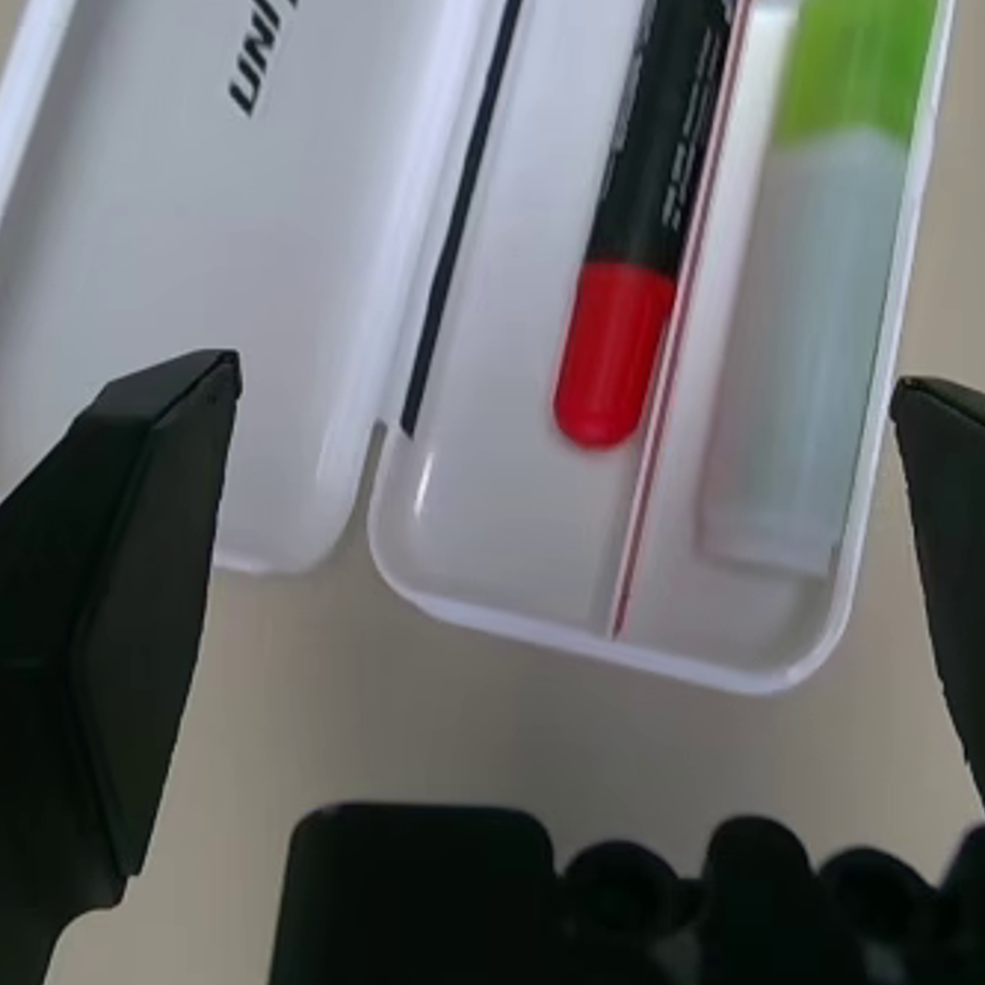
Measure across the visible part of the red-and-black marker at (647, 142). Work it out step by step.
Actual size ≈ 1.7 cm
Edge pixels: (616, 135), (703, 155)
Apparent size = √((703 − 616)² + (155 − 135)²) = 89 px
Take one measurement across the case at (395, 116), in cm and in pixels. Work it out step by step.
Actual size ≈ 15.2 cm
Edge pixels: (13, 46), (914, 212)
Apparent size = √((914 − 13)² + (212 − 46)²) = 916 px
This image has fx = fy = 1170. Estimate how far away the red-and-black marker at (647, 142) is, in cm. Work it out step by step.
Distance = focal length × actual size ÷ apparent size = 1170 × 1.7 ÷ 89 = 22.3 cm
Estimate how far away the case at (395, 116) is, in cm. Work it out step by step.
Distance = focal length × actual size ÷ apparent size = 1170 × 15.2 ÷ 916 = 19.4 cm
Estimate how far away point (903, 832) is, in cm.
18.8
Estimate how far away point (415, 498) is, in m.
0.22
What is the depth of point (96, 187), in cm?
17.0
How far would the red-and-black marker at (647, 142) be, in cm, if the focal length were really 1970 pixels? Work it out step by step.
Distance = focal length × actual size ÷ apparent size = 1970 × 1.7 ÷ 89 = 37.6 cm
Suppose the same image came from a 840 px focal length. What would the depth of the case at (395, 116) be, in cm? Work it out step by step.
Distance = focal length × actual size ÷ apparent size = 840 × 15.2 ÷ 916 = 13.9 cm
